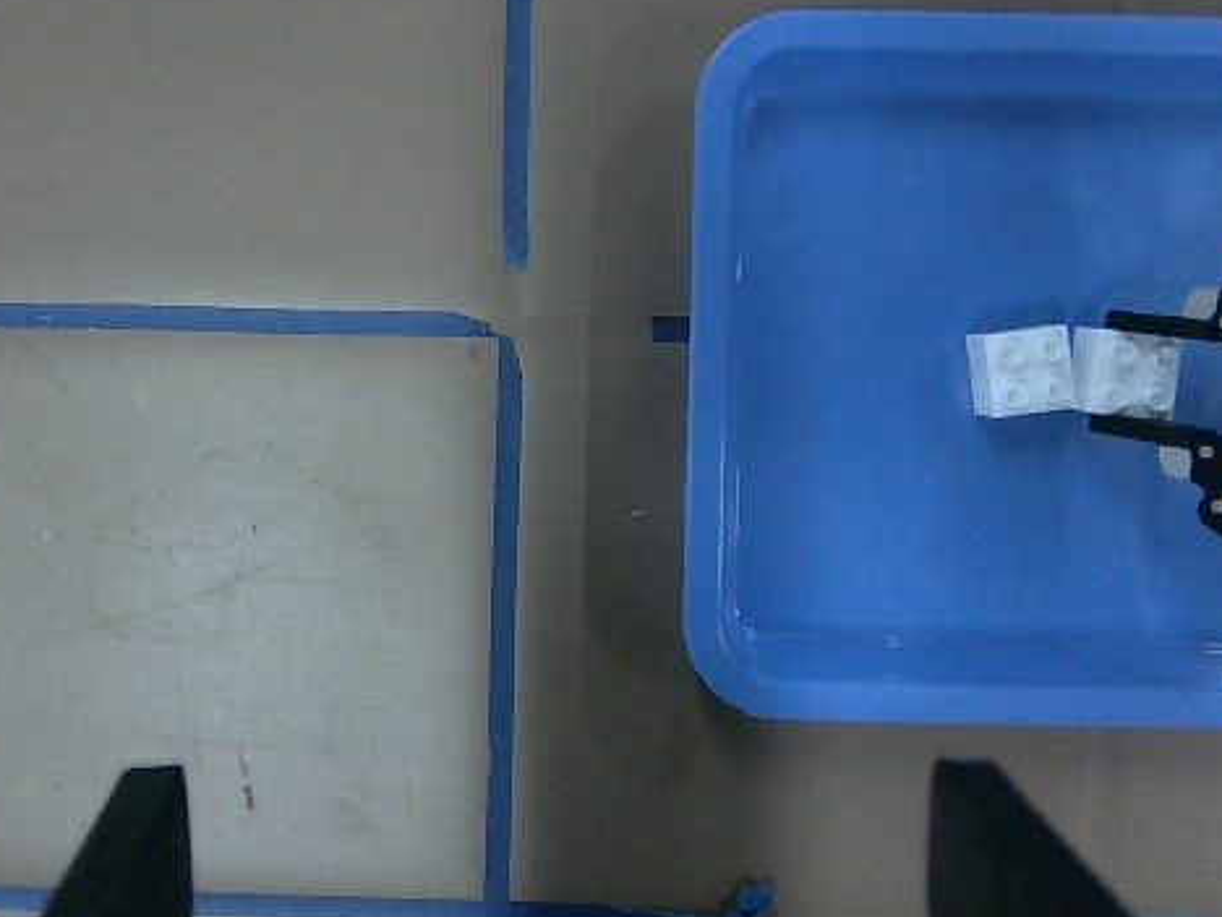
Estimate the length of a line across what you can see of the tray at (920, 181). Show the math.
Actual size: about 26.3 cm
Edges: (991, 722), (1001, 17)
Size in pixels = sqrt((1001 - 991)^2 + (722 - 17)^2) = 705 px
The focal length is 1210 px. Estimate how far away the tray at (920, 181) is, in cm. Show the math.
Depth = focal length * actual size / size in pixels = 1210 * 26.3 / 705 = 45.1 cm
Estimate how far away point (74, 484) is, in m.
0.493
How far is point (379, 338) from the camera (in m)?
0.488
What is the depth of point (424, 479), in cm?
49.0
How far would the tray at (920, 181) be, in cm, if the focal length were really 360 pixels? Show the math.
Depth = focal length * actual size / size in pixels = 360 * 26.3 / 705 = 13.4 cm
